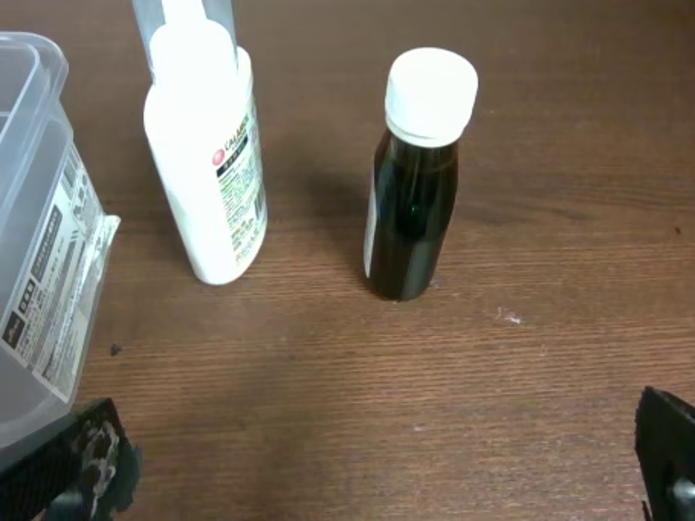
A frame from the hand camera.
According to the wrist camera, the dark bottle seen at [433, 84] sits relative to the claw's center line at 51 millimeters up.
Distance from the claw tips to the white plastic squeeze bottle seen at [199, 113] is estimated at 120 millimeters.
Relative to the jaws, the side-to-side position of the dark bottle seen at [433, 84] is 24 millimeters right.
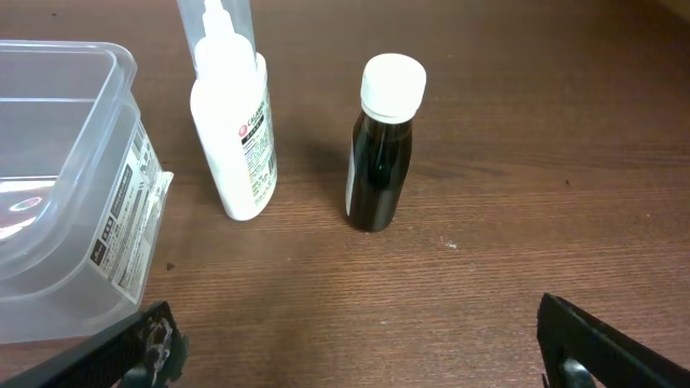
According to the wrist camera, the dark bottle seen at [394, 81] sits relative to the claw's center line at 51 millimeters up.
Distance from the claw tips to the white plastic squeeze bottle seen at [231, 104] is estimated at 119 millimeters.
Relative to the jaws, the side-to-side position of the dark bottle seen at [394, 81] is 24 millimeters right.
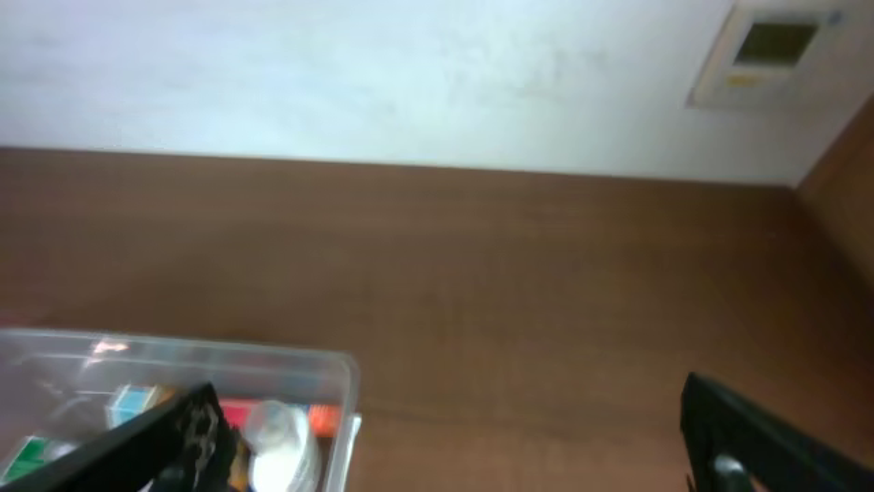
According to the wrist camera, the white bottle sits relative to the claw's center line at 185 millimeters down.
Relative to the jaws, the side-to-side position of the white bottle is 101 millimeters left.
